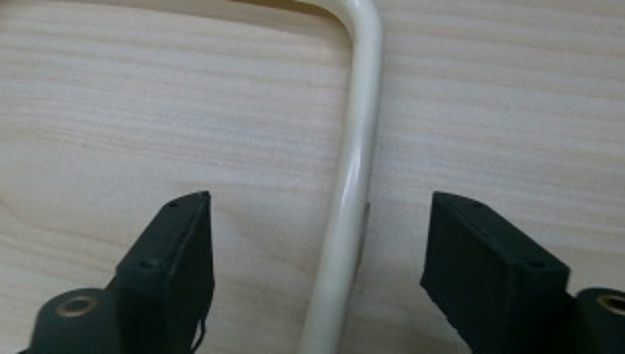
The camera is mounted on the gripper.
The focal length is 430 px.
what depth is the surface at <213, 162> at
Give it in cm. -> The camera is 13.5 cm from the surface at <213, 162>.
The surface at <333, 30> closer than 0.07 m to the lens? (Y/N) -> N.
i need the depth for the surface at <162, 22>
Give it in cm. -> Roughly 15.7 cm.
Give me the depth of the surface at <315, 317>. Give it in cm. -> It's roughly 10.9 cm from the lens.
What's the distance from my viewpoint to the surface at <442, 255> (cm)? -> Its depth is about 9.0 cm.
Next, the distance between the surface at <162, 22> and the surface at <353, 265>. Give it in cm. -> Somewhere around 11.2 cm.
